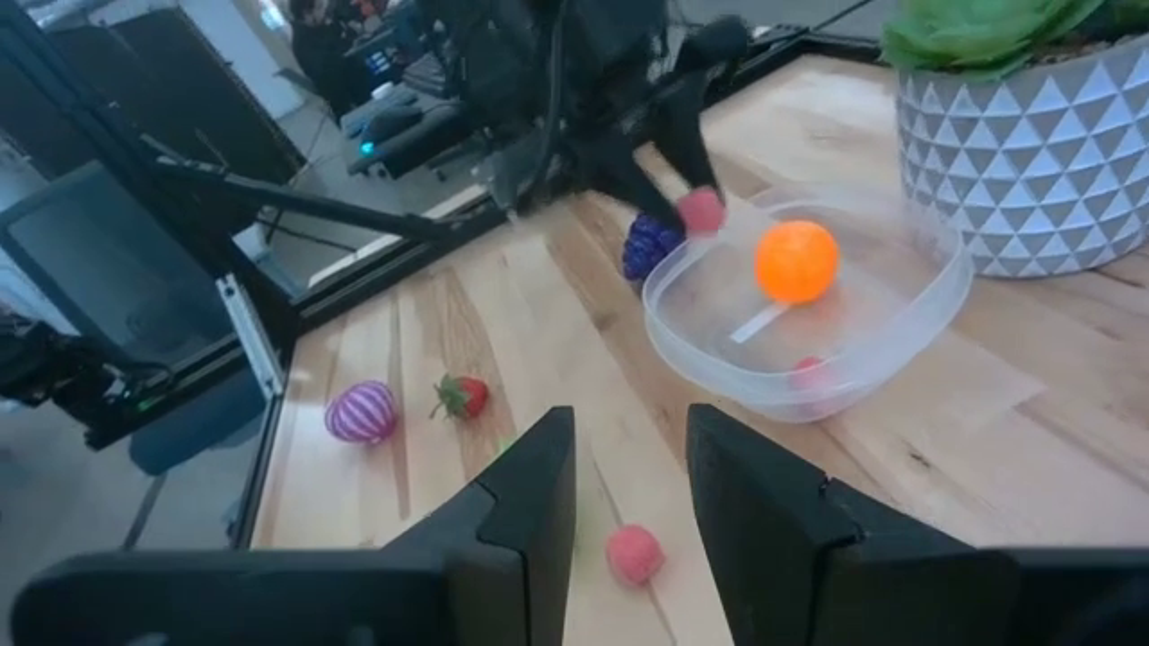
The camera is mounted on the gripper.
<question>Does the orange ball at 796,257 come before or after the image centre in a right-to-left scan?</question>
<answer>Before</answer>
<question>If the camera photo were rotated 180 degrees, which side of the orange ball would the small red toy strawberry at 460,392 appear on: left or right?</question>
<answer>Right</answer>
